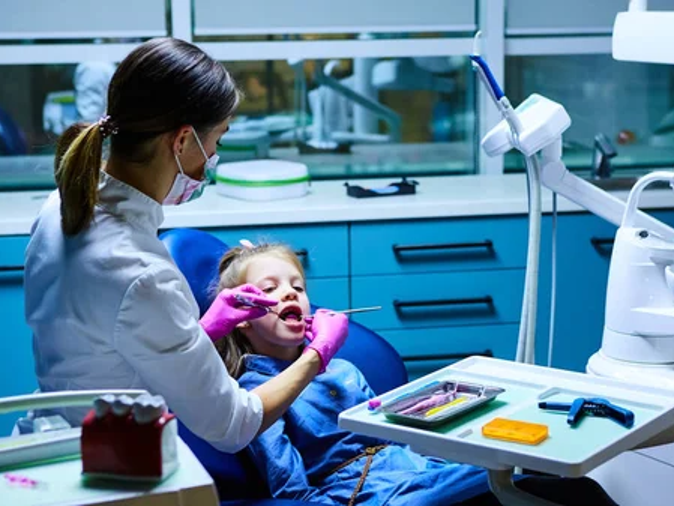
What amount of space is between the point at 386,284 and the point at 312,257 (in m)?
0.23

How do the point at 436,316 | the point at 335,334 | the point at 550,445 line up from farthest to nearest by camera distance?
1. the point at 436,316
2. the point at 335,334
3. the point at 550,445

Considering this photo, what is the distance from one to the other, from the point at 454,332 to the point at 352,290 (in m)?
0.33

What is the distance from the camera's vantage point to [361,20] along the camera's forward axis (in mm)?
3872

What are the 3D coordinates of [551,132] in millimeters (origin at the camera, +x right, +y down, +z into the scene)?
(438, -245, 2463)

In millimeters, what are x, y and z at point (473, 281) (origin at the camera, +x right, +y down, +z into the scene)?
(391, 82, 3461)

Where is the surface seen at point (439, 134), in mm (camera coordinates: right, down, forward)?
(343, -399, 4063)

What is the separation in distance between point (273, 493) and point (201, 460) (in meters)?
0.15

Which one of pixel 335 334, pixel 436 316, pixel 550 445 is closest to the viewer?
pixel 550 445

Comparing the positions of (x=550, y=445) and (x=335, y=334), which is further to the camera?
(x=335, y=334)

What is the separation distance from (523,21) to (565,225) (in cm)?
84

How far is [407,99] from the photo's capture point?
158 inches

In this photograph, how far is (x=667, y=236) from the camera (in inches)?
98.8

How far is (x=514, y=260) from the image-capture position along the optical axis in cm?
347

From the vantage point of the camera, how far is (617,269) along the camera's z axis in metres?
2.44

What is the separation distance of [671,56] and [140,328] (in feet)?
4.21

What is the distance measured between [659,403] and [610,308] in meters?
0.57

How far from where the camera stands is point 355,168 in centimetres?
400

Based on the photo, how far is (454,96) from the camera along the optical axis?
4051 millimetres

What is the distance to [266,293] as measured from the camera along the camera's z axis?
2.43 metres

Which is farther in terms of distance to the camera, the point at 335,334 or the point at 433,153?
the point at 433,153

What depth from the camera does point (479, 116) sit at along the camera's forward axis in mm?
4027

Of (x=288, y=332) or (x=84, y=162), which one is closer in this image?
(x=84, y=162)
